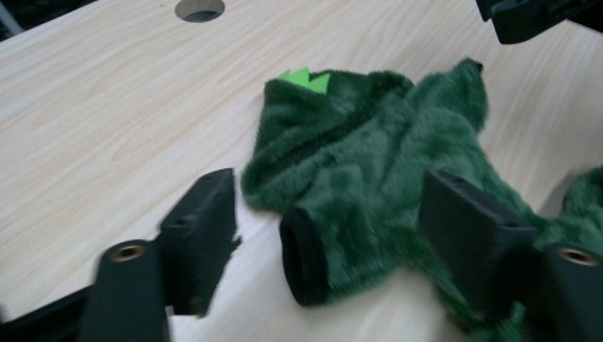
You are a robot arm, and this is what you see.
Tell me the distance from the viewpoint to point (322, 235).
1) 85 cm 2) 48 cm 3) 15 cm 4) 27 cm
3
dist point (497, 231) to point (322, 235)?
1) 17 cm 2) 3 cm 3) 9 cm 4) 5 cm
3
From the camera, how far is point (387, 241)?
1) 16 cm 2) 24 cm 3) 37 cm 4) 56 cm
1
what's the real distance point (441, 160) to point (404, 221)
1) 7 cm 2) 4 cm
2
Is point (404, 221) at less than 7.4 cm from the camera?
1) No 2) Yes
1
